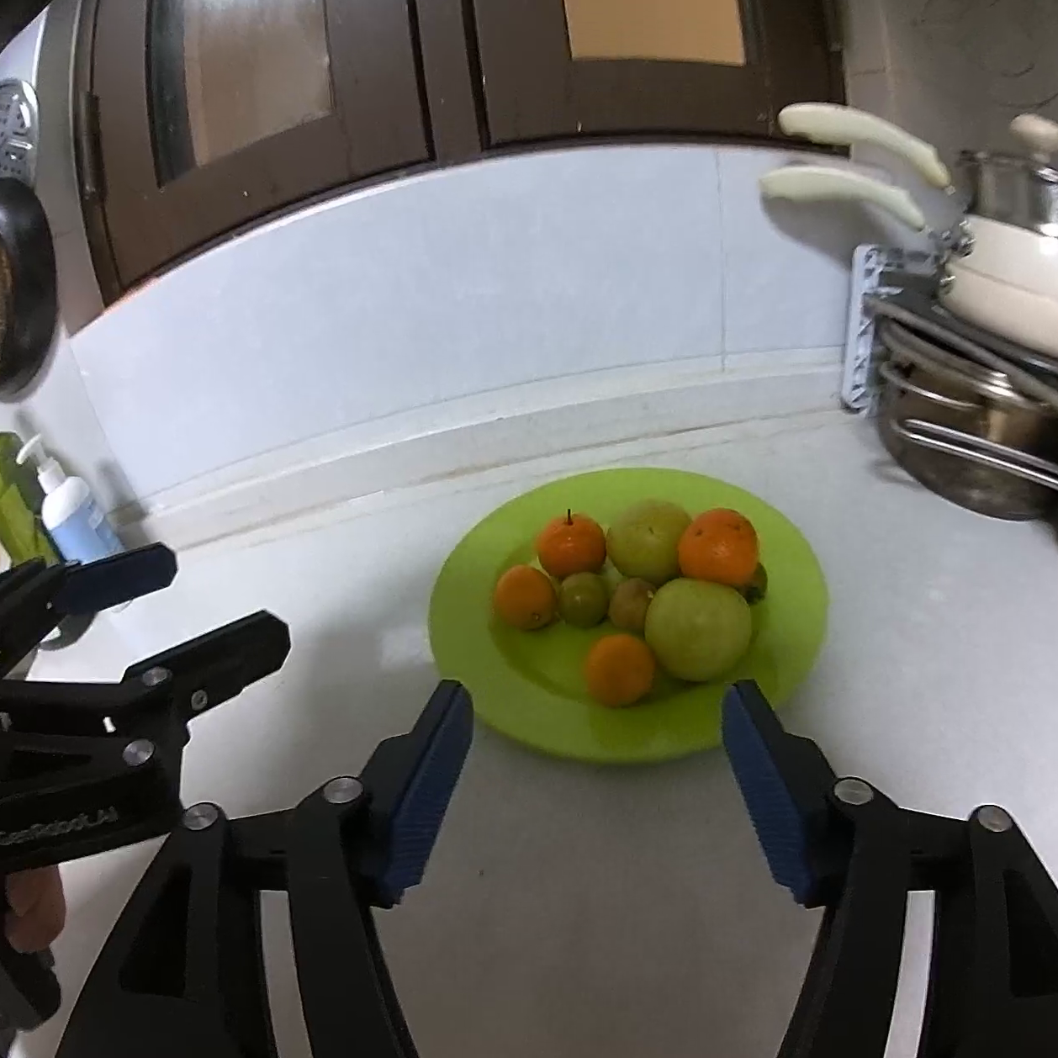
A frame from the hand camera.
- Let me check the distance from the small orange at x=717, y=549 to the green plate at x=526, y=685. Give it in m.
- 0.112 m
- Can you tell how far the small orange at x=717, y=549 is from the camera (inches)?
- 9.3 in
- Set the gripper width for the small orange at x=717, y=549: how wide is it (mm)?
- 38 mm
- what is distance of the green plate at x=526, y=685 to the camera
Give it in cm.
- 24.4 cm
